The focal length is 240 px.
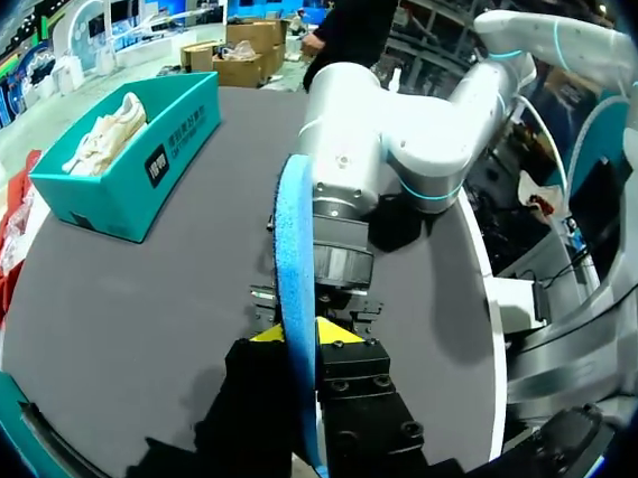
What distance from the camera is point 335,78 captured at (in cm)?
23.2

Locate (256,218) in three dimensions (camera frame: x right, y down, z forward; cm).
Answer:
(-10.0, -3.2, 36.7)

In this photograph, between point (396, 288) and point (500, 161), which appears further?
point (500, 161)

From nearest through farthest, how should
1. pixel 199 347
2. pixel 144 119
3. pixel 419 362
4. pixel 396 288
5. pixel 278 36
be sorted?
pixel 199 347 → pixel 419 362 → pixel 396 288 → pixel 144 119 → pixel 278 36

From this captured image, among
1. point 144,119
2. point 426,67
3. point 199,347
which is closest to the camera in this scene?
point 199,347

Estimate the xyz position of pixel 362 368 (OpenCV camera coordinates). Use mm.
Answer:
(16, 48, 78)

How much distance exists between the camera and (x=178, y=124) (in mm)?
327

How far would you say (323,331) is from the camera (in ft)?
0.327

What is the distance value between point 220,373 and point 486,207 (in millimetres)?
2150

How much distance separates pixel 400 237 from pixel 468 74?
33.0 centimetres

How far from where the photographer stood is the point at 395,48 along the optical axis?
4.609ft

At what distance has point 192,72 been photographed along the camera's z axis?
5.687 feet

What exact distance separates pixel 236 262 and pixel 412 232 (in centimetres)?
30.3

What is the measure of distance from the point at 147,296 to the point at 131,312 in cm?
3.7

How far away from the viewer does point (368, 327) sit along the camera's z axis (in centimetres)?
23.2

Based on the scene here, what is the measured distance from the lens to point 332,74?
0.774ft

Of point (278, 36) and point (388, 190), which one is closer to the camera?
point (388, 190)

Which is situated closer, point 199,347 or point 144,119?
point 199,347

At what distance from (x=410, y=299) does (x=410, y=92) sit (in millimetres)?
2076

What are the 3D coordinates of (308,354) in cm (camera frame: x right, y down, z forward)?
(-0.3, 4.0, 7.6)

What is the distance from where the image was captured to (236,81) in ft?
6.587

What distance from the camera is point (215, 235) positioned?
0.337 metres

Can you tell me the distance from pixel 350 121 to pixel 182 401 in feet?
1.228
